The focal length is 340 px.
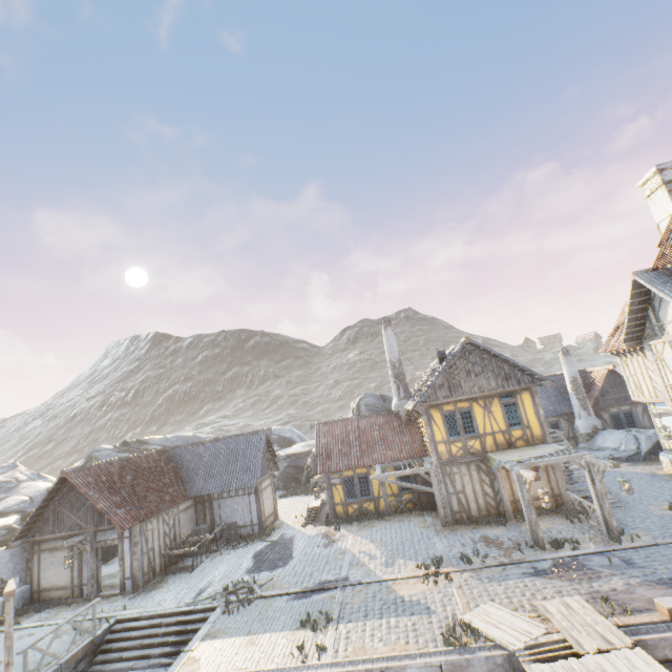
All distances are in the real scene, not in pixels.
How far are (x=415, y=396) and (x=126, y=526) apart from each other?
15.8 metres

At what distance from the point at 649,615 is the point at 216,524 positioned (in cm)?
2017

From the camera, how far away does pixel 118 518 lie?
15586mm

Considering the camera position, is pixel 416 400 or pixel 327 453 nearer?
pixel 416 400

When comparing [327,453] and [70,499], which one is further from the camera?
[327,453]

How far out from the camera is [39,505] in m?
16.0

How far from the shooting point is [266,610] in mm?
12195

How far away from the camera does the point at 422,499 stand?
1944cm

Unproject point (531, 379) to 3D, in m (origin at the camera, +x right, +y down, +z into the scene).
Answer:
(10.00, 2.22, 17.16)

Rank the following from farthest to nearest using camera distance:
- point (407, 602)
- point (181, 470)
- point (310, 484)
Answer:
point (310, 484) → point (181, 470) → point (407, 602)

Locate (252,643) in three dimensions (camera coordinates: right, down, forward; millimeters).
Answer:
(-2614, 9619, 10523)

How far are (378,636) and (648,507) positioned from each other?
13.5 meters

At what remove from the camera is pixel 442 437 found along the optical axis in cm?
1741

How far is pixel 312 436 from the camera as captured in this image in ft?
200

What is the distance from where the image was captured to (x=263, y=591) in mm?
13539

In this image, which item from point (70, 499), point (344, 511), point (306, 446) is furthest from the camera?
point (306, 446)

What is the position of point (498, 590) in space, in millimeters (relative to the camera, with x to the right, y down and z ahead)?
(5239, 8223, 10852)

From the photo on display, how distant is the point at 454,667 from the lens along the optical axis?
8.30m

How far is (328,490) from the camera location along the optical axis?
20531 millimetres

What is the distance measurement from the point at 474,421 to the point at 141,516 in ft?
56.9

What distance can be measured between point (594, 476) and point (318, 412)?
217ft

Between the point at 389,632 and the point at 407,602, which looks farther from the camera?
the point at 407,602

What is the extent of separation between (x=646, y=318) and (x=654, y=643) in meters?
13.2
